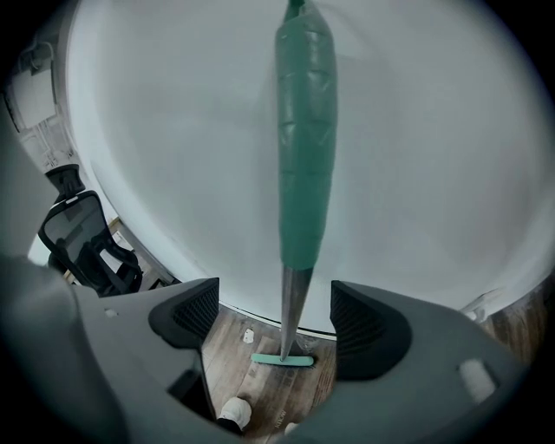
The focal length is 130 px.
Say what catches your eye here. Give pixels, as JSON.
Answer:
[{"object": "green grip", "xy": [306, 130]}]

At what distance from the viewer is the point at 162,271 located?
897 millimetres

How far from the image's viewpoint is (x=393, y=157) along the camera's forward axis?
0.071 meters
